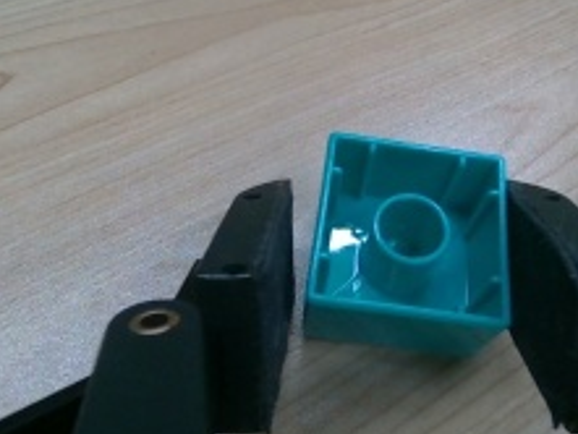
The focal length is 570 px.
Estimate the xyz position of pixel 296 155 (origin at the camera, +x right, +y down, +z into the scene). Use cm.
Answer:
(0.2, -1.4, 12.5)

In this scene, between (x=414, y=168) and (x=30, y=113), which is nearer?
(x=414, y=168)

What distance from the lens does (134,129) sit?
0.128m

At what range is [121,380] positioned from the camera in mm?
61

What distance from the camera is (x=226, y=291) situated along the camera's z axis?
72mm

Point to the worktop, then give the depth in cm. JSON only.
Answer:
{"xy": [48, 40], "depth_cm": 13.9}

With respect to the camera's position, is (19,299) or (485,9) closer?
(19,299)

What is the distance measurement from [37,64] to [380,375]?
10.4 centimetres

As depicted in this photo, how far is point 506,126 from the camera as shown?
5.12 inches

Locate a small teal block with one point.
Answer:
[411,244]

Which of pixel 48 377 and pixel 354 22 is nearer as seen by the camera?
pixel 48 377

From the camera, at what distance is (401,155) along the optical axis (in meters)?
0.092

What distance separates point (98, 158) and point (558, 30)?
121 millimetres

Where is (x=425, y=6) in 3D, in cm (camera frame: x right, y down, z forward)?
(3.6, -5.6, 14.7)

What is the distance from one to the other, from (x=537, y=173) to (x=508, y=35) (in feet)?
0.141

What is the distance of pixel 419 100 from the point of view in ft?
0.436

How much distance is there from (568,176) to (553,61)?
0.116 feet

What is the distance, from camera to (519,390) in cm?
10.2

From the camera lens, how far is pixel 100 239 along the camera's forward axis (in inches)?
4.55
